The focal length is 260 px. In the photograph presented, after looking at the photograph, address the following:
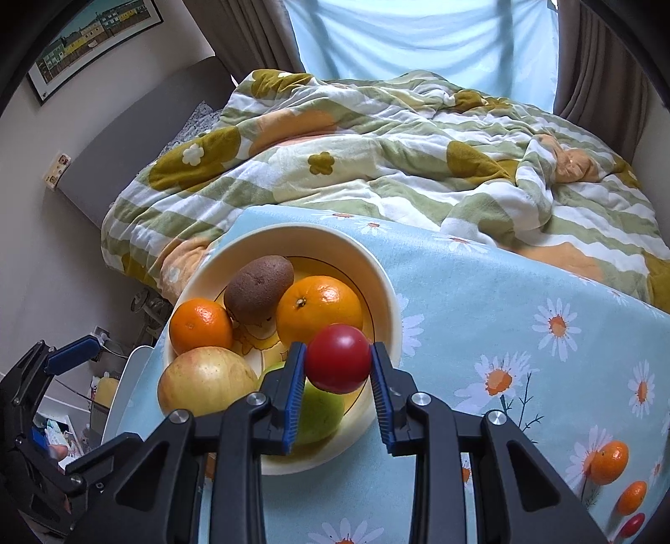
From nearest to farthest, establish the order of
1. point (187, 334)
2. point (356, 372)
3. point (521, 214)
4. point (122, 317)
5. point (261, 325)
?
1. point (356, 372)
2. point (187, 334)
3. point (261, 325)
4. point (521, 214)
5. point (122, 317)

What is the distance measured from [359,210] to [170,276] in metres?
0.51

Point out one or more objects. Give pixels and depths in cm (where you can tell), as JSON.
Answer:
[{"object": "green fruit", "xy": [323, 410], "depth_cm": 12.9}, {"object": "cream bowl", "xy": [377, 272], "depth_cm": 17.5}, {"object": "red tomato", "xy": [338, 358], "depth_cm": 10.5}, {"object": "small red fruit", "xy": [631, 525]}]

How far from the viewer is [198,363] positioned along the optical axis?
13.3 cm

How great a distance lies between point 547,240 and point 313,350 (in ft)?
1.67

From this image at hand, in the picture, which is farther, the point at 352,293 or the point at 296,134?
the point at 296,134

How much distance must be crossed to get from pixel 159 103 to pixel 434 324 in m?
1.40

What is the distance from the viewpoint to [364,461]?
147 mm

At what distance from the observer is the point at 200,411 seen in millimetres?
117

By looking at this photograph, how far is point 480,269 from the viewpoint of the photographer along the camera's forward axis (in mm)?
195

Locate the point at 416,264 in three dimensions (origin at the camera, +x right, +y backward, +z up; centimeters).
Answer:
(6.9, -21.3, 1.8)

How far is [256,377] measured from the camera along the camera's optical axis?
15.3 centimetres

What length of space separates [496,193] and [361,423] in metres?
0.41

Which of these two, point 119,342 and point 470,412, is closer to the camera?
point 470,412

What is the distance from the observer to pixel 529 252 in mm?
353

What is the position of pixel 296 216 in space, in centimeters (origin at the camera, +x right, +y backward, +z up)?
(-4.5, -28.4, 7.9)

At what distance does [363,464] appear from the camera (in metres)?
0.15

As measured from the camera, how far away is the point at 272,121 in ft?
2.03
